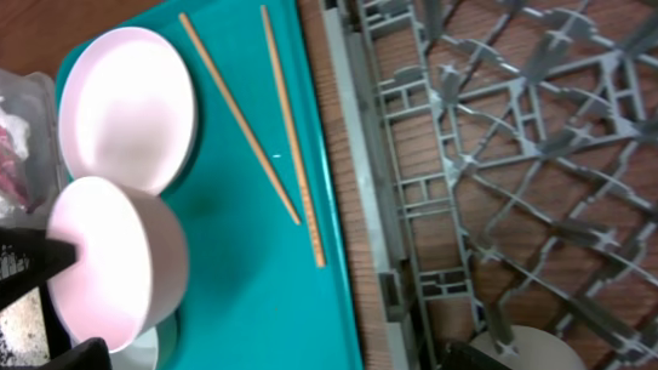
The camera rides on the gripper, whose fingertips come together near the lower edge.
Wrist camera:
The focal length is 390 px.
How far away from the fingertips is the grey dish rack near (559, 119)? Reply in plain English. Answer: Around 272 mm to the grey dish rack near (559, 119).
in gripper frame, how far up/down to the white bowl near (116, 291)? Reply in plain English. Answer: The gripper's vertical error to the white bowl near (116, 291), expressed in its own frame, is 108 mm down.
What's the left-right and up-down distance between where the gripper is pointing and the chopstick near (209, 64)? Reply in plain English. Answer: Jog 65 mm left and 47 mm up.
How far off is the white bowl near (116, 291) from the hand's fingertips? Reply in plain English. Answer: Something like 243 mm.
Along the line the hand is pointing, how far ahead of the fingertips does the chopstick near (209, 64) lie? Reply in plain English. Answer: 334 mm more.
